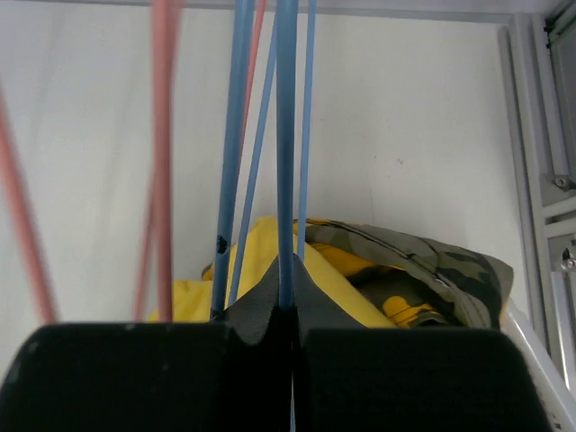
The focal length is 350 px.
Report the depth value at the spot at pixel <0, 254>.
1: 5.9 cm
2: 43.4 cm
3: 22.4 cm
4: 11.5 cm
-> 2
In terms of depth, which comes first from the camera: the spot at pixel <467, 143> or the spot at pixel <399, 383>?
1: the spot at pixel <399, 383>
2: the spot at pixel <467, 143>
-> 1
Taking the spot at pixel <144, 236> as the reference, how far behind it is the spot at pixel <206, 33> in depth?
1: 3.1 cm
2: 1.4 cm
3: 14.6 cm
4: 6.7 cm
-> 4
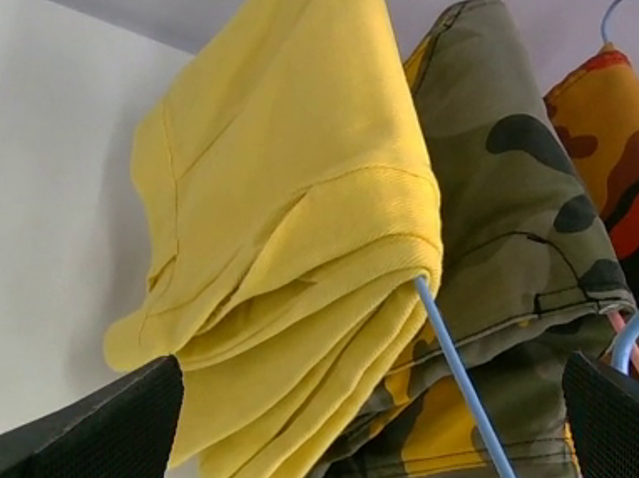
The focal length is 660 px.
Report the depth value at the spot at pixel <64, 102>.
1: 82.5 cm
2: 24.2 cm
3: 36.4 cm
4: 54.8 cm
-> 4
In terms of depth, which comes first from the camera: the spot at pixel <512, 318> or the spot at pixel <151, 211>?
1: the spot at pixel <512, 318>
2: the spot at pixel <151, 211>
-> 1
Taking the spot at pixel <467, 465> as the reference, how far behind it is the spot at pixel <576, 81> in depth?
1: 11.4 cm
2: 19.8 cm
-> 1
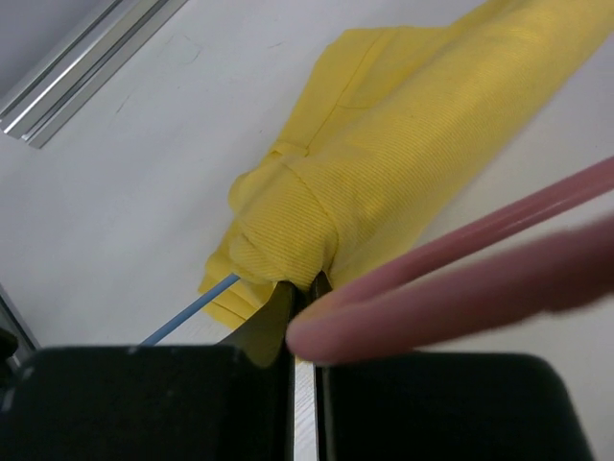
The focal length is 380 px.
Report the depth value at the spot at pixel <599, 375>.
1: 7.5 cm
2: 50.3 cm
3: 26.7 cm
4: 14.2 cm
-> 3
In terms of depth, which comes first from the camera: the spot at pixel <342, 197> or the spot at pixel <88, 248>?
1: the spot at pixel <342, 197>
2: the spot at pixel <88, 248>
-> 1
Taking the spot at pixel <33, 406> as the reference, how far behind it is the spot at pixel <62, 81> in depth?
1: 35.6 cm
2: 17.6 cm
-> 1
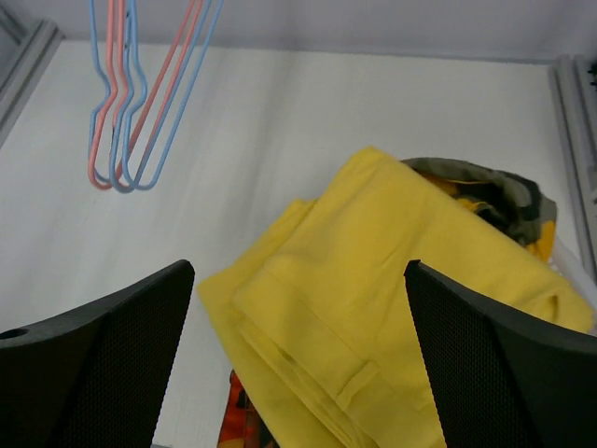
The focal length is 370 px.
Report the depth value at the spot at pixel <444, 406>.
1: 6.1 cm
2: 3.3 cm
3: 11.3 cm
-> 3
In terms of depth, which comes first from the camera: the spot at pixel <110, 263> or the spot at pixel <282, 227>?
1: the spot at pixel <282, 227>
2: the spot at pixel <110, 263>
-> 1
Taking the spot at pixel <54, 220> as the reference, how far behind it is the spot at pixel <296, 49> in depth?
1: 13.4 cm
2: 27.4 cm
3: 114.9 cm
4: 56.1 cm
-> 1
